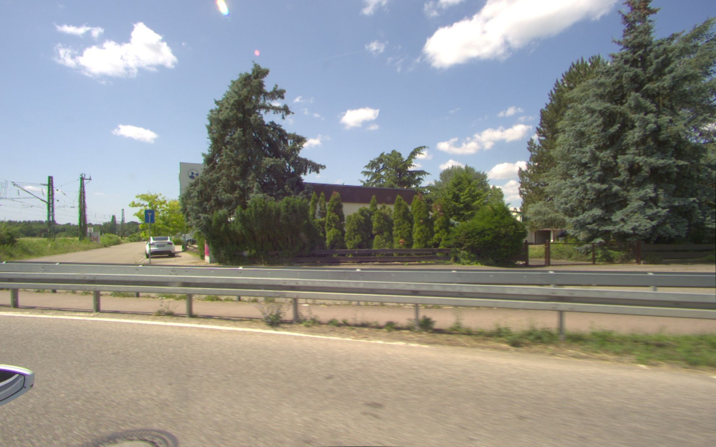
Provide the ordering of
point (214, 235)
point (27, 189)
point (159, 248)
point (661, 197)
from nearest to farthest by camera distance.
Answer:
point (214, 235) → point (661, 197) → point (159, 248) → point (27, 189)

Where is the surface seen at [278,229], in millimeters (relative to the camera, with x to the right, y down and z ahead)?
(-3498, -42, 16032)

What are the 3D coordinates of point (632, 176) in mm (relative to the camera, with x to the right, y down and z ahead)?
(15395, -2921, 20555)

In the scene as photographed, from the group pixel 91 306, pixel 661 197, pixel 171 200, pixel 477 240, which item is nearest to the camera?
pixel 91 306

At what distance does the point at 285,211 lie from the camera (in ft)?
50.7

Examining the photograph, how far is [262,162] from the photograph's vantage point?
707 inches

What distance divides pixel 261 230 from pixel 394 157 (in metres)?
28.4

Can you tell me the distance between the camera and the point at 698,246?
1866 centimetres

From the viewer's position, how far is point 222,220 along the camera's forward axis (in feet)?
53.2

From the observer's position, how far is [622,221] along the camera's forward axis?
19423 mm

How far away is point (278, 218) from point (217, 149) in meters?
6.87

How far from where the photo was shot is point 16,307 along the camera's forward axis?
282 inches

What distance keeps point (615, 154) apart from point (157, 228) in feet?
128

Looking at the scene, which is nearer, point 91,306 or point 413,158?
point 91,306

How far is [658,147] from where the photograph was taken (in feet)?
64.1

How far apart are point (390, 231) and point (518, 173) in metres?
25.1

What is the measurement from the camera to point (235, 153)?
1896 cm

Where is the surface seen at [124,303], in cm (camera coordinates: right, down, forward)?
(-490, 147, 768)

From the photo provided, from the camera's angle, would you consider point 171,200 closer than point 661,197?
No

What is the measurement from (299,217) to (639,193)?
659 inches

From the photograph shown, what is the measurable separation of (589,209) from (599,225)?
1.63 metres

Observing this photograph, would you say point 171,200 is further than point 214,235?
Yes

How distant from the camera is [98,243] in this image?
57.8 meters
